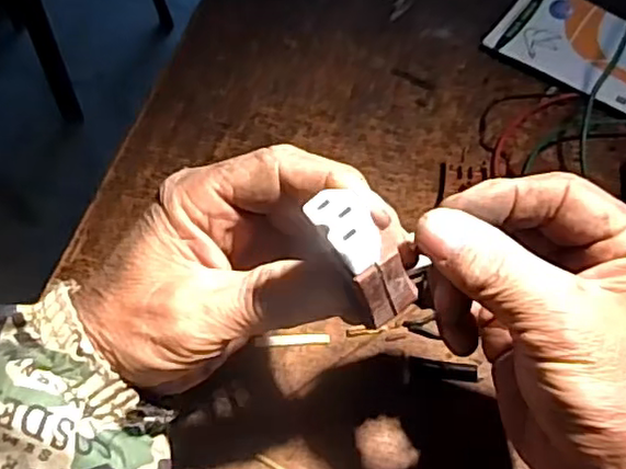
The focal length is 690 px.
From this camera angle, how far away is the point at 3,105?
1.67 m

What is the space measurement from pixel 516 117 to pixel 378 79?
9.7 cm

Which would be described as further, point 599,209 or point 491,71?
point 491,71

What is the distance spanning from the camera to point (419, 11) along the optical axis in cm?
51.6

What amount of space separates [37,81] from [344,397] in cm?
155.7

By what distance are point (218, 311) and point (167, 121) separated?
0.782 ft

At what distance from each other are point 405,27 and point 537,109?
0.369ft

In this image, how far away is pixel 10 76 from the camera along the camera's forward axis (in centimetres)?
169.2

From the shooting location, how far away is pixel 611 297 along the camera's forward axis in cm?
23.2

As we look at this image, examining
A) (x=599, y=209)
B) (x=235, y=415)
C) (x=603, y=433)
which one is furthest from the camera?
(x=235, y=415)

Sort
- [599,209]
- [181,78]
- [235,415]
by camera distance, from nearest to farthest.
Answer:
[599,209]
[235,415]
[181,78]

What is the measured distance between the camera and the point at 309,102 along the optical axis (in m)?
0.47

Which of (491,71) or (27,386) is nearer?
(27,386)

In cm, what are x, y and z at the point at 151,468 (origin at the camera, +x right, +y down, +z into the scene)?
(-6.5, 9.5, 27.3)

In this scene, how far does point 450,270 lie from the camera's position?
242 mm

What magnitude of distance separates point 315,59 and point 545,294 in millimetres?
309

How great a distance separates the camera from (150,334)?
24.9cm

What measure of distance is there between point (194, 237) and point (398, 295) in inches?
3.17

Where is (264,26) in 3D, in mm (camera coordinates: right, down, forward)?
(-34, -145, 509)

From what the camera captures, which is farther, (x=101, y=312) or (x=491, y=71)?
(x=491, y=71)

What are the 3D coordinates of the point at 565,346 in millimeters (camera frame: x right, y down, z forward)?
(83, 37, 221)

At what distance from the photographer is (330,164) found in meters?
0.25

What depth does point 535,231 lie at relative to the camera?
0.26m
